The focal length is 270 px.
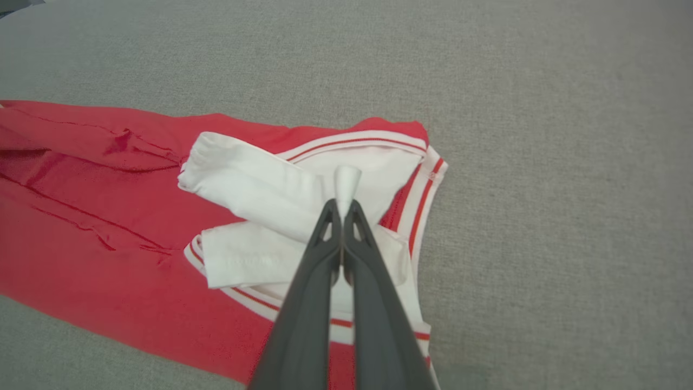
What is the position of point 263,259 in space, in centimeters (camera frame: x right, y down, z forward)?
(-4.5, 3.7, 14.5)

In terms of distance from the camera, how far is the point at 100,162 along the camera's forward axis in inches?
8.07

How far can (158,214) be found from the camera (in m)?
0.20

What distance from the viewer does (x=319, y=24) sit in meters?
0.26

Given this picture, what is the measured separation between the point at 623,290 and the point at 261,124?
26.8cm

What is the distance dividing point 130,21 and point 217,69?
0.586 feet

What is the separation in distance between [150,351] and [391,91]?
0.25 metres

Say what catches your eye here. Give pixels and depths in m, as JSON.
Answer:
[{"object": "white sleeve", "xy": [254, 190], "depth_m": 0.143}]

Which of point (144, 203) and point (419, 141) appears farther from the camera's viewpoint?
point (144, 203)

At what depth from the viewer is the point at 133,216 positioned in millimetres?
196

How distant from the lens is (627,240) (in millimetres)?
159

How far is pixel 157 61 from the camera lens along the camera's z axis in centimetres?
26.1

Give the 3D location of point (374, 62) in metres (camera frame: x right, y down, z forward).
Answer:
(0.026, -0.113, 0.228)

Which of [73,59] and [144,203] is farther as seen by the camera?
[73,59]

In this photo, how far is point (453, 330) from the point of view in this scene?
0.15 meters

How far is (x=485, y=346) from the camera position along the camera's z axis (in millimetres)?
148

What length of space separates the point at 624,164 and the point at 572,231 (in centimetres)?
6.8
